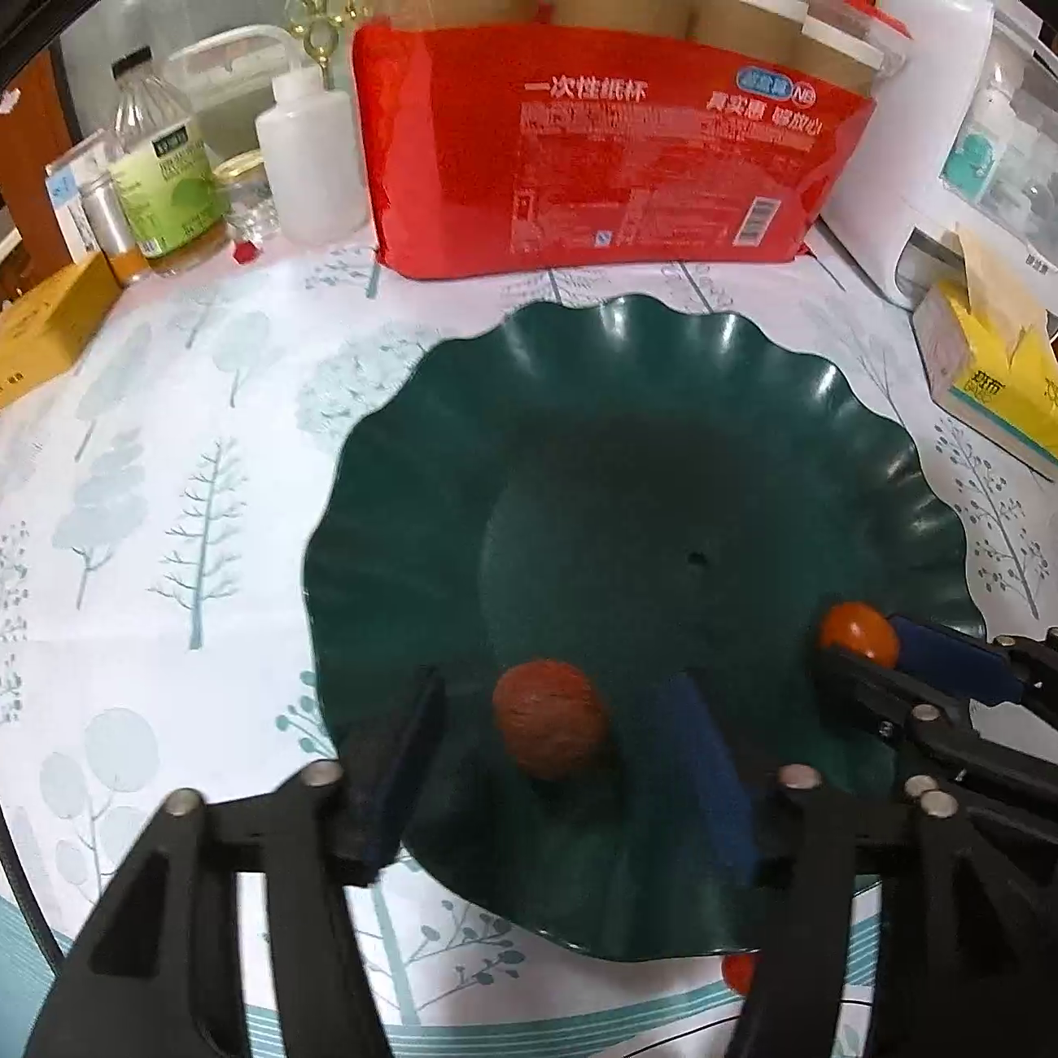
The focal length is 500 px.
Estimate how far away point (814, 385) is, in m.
0.194
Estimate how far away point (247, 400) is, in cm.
19.6
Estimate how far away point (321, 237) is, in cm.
25.8
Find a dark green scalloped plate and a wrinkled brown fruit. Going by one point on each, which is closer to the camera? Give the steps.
Dark green scalloped plate: at (639, 456), depth: about 18.4 cm
Wrinkled brown fruit: at (551, 719), depth: about 11.7 cm
Depths: 11.7 < 18.4
Closer to the camera: wrinkled brown fruit
